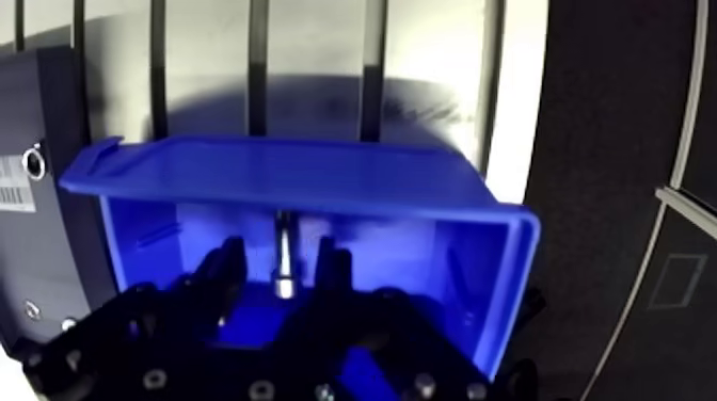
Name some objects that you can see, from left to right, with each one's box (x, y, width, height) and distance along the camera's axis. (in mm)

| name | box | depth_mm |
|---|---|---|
| dark gray metal box | [0, 48, 116, 309] | 207 |
| silver metal bolt | [25, 300, 17, 21] | 224 |
| blue plastic bin | [61, 135, 478, 243] | 190 |
| silver metal bolt | [66, 350, 15, 22] | 91 |
| silver metal bolt | [143, 369, 25, 21] | 80 |
| silver metal bolt | [274, 212, 23, 88] | 188 |

